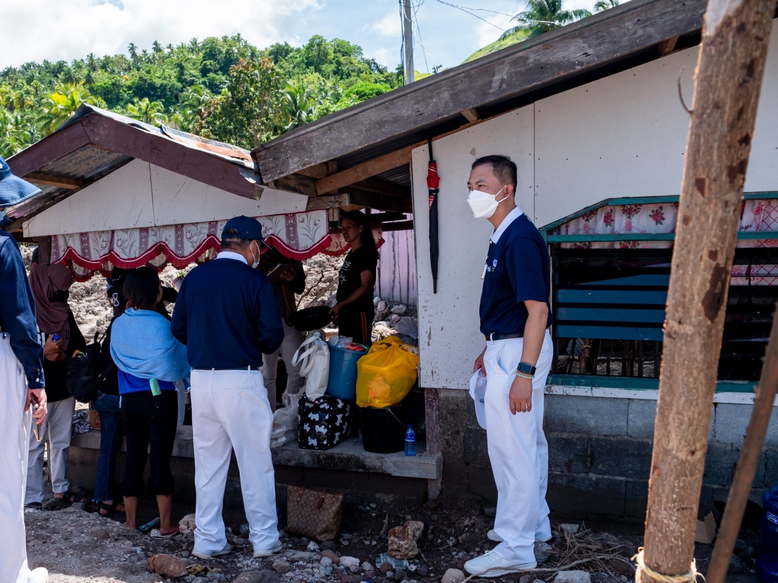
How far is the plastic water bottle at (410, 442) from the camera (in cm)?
490.6
